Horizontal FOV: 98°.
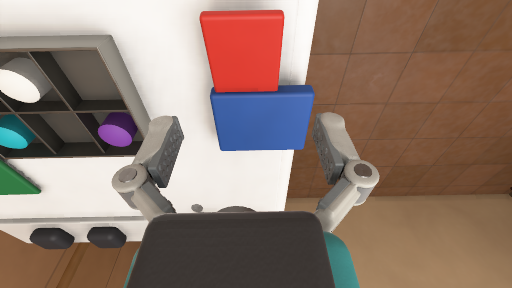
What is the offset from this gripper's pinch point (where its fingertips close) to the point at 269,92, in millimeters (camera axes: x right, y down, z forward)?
(17, -38, 90)

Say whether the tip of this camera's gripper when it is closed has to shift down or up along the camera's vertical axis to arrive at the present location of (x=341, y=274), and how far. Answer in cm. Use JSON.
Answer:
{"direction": "down", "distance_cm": 4.1}

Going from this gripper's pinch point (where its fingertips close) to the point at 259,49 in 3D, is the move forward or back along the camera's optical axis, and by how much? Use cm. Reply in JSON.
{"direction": "forward", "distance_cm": 5.5}

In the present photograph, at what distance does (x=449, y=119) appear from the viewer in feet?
4.58

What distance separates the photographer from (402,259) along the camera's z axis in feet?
5.54

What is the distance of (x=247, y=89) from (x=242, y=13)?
6.7 centimetres

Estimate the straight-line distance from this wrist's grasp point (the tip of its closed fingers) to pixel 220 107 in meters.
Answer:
0.10

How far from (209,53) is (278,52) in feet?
0.18

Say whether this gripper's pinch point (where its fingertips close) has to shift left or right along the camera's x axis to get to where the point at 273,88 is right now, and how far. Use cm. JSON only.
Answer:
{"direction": "right", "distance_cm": 2.1}

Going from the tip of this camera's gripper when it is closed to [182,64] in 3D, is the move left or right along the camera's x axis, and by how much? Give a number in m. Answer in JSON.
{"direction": "left", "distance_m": 0.065}

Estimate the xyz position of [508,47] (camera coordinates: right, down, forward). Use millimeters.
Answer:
(1208, -462, 1071)

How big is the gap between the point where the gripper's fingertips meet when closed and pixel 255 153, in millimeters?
189

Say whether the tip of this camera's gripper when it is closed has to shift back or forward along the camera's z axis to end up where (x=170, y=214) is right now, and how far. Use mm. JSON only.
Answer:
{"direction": "back", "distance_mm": 79}

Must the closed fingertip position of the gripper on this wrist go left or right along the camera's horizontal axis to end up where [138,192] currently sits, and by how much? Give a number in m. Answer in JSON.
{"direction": "left", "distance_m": 0.039}

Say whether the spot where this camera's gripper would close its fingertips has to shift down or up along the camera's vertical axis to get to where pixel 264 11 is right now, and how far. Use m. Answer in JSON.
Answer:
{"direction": "up", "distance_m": 0.082}

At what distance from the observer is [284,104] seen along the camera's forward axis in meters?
0.22

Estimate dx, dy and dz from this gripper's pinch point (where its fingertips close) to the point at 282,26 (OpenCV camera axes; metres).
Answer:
(0.024, -0.074, 0.041)

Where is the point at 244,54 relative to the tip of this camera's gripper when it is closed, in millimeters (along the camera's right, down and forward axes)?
(-5, -61, 58)

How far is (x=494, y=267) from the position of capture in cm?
164.4

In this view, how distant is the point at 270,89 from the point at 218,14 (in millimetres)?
78
